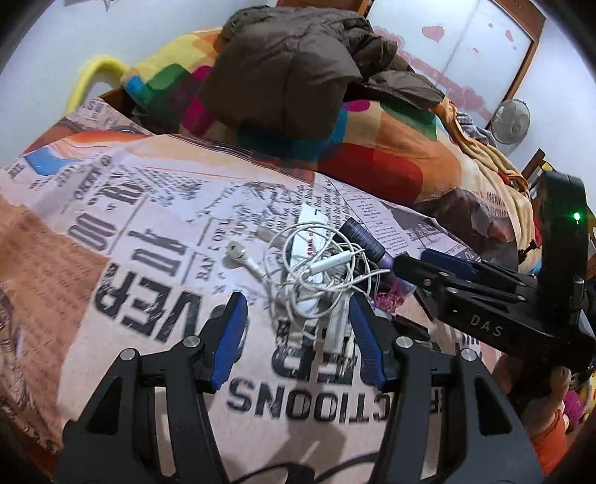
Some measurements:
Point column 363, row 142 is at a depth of 12.8 inches.
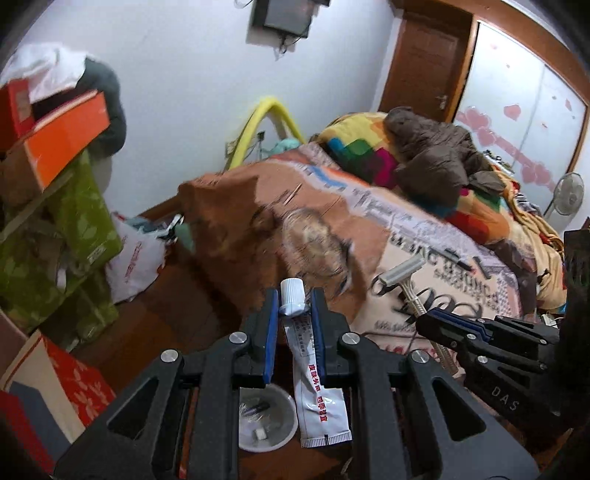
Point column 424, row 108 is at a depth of 84.4 inches.
